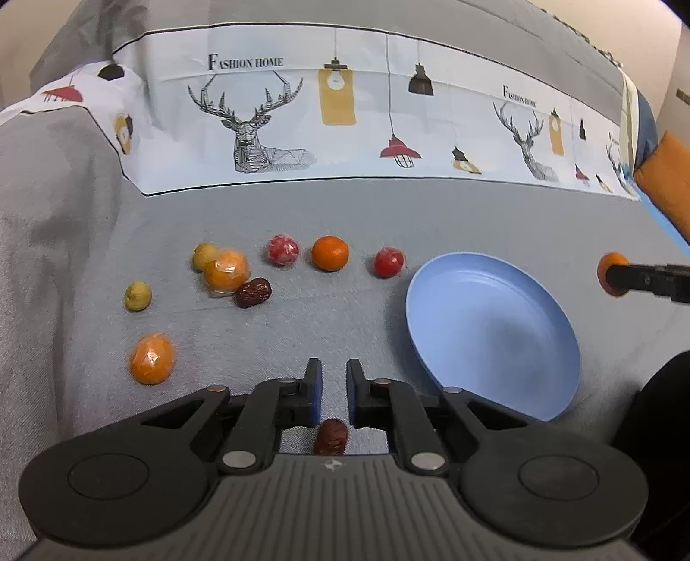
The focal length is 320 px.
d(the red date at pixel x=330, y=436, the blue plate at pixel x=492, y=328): 7.8 inches
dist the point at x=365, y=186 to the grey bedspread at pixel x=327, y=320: 9.7 inches
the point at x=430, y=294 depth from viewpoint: 12.1 inches
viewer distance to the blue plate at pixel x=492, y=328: 11.7 inches
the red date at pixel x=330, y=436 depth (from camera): 7.9 inches
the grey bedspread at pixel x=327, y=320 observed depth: 11.2 inches
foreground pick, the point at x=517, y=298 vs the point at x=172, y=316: the point at x=172, y=316
